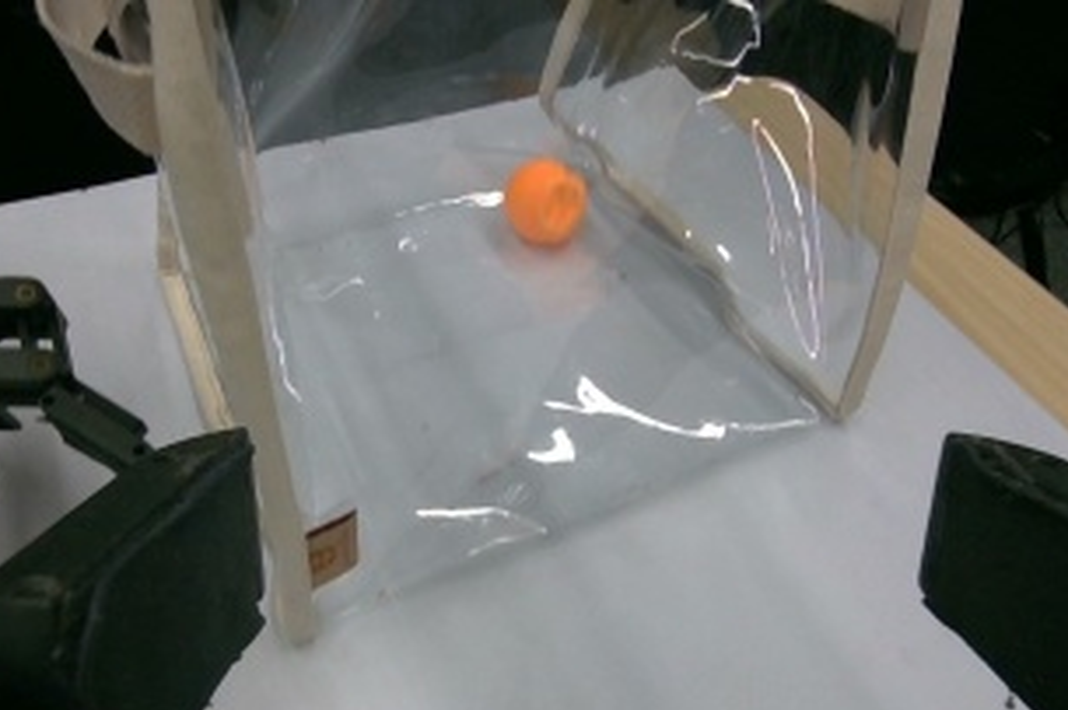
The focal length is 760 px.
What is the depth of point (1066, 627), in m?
0.071
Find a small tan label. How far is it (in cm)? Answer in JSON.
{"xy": [334, 536], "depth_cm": 22.9}
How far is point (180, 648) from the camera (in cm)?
7.1
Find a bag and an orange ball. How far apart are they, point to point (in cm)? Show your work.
Bag: at (488, 365), depth ≈ 34.3 cm
Orange ball: at (548, 201), depth ≈ 37.7 cm
Gap in the image plane ≈ 8.8 cm
Depth gap = 37.7 - 34.3 = 3.4 cm
Distance = √(gap in the image plane² + depth gap²) = √(8.8² + 3.4²) = 9.4 cm
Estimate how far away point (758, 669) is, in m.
0.268
